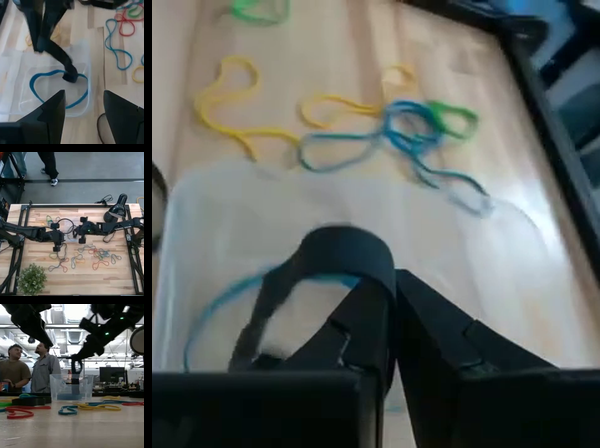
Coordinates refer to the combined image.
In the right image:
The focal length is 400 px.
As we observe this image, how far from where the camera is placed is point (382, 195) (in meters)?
0.31

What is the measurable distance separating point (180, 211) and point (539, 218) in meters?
0.30

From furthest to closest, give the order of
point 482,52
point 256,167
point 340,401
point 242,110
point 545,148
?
point 482,52 > point 545,148 > point 242,110 > point 256,167 > point 340,401

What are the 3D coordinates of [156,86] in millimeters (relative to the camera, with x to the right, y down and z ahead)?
(-153, -96, 274)

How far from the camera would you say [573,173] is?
40.7cm

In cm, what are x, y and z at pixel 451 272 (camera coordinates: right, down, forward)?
(5.5, 3.6, 30.2)

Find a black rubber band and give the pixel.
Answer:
(330, 254)

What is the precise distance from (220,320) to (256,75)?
20.0 centimetres

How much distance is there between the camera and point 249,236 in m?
0.25

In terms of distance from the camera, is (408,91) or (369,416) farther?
(408,91)

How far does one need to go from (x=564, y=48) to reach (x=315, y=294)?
5.592 feet

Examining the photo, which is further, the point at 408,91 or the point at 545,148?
the point at 545,148

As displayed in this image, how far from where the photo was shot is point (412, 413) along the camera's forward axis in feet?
0.29

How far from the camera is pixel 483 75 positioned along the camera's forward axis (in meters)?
0.47

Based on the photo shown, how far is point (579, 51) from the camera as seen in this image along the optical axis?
5.214 feet

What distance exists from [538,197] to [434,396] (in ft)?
1.17

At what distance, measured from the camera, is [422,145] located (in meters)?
0.36

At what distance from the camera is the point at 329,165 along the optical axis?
30.3cm
